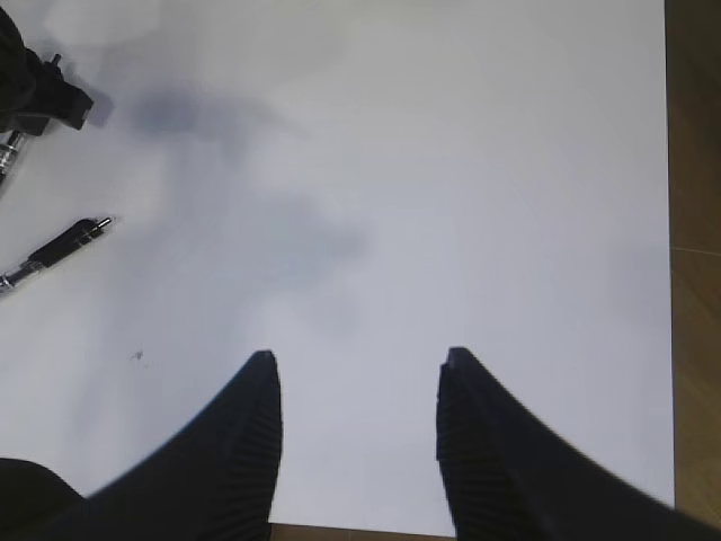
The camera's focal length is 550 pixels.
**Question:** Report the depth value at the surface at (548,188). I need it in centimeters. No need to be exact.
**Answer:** I'd estimate 44 centimeters.

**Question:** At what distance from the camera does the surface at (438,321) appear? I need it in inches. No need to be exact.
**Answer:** About 16 inches from the camera.

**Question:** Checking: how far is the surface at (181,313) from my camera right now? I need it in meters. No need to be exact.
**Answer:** Roughly 0.39 meters from the viewpoint.

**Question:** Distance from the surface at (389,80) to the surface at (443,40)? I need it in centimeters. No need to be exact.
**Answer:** Just about 6 centimeters.

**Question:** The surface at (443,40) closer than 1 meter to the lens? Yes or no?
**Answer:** yes

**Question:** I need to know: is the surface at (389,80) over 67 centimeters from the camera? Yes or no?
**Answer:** no

